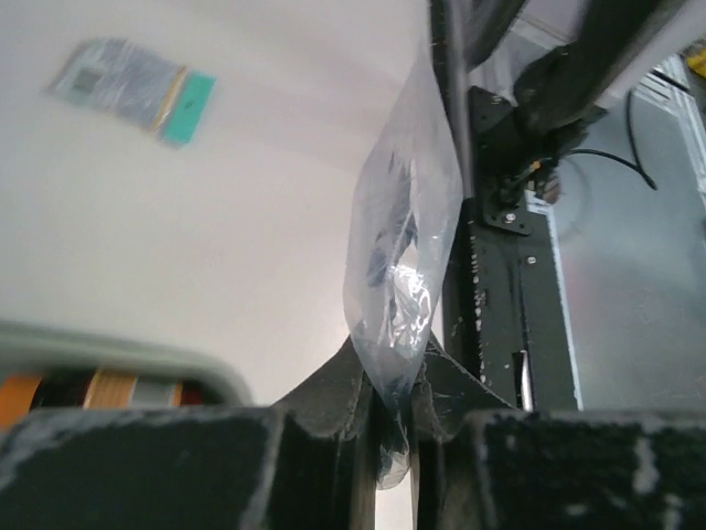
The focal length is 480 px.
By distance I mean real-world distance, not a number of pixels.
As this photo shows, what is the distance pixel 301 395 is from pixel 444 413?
0.087 feet

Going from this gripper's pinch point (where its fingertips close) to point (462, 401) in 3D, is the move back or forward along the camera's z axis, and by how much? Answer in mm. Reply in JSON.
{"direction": "back", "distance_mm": 69}

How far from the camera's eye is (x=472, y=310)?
1.529 ft

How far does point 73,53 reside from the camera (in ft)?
1.31

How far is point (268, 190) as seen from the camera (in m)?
0.42

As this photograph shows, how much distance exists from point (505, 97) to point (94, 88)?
45.9 cm

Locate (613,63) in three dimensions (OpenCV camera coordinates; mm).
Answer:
(67, -52, 116)

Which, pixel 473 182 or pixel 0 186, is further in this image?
pixel 473 182

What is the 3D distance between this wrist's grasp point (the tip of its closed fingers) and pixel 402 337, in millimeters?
52

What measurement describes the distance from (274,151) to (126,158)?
120mm

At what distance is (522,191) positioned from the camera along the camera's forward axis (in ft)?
1.76

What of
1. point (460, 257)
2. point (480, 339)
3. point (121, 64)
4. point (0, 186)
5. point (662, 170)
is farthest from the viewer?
point (662, 170)

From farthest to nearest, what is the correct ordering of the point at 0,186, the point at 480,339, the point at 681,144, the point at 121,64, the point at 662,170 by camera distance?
the point at 681,144, the point at 662,170, the point at 480,339, the point at 121,64, the point at 0,186

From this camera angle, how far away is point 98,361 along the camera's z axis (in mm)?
270

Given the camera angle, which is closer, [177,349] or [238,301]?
[177,349]

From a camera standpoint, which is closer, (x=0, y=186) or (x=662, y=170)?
(x=0, y=186)

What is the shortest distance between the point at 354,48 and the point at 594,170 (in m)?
0.37

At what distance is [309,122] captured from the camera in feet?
1.55

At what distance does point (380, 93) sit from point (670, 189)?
1.702ft

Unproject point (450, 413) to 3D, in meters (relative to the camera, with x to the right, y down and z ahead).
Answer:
(0.015, 0.023, 0.073)

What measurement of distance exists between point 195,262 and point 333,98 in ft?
0.75

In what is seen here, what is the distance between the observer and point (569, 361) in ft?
1.59

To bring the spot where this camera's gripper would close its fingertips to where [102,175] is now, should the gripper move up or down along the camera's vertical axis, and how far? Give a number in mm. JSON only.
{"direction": "up", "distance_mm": 85}

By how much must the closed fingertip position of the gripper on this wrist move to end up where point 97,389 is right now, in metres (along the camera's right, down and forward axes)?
(-0.154, 0.050, 0.128)

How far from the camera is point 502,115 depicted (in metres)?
0.58

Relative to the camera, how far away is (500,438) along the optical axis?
0.03 metres

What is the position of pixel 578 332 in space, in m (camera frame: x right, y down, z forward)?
(0.253, 0.076, 0.509)
